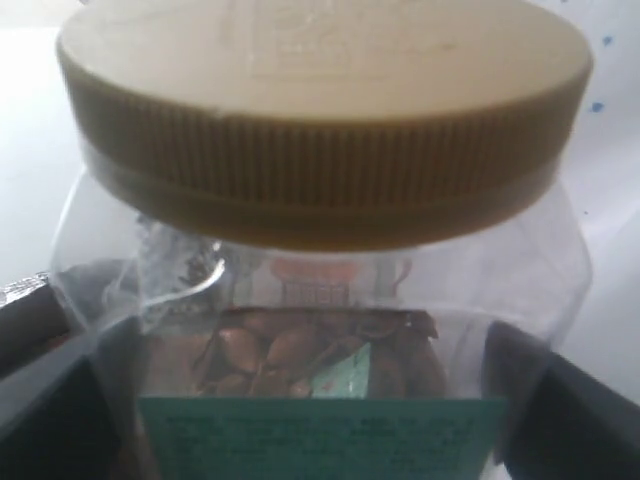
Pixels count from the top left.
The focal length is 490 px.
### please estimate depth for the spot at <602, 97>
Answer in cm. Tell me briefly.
Around 48.4 centimeters.

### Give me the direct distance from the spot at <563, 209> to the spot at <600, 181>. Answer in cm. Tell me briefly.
Looks like 4.4 centimeters.

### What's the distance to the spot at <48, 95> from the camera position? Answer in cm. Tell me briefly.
82.6 centimeters or so.

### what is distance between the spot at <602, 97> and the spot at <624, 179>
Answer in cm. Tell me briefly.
approx 8.3 centimeters

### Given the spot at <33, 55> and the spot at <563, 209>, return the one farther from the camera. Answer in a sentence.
The spot at <33, 55> lies farther out.

